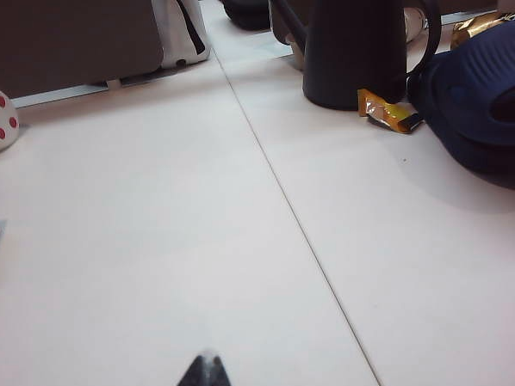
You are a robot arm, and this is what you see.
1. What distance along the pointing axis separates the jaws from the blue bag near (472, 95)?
Roughly 30.4 centimeters
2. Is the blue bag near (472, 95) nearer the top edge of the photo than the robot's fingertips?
Yes
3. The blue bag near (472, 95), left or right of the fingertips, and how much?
Right: 21.2 centimeters
